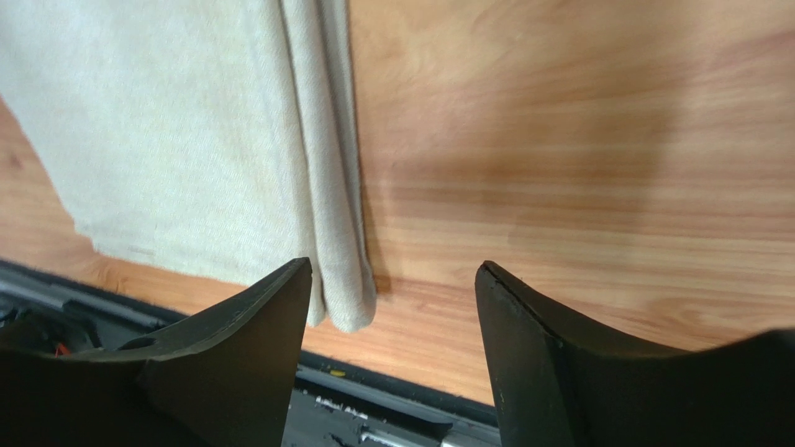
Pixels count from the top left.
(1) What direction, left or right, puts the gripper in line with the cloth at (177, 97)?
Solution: Left.
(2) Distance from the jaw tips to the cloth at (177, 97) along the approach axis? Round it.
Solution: 10cm.
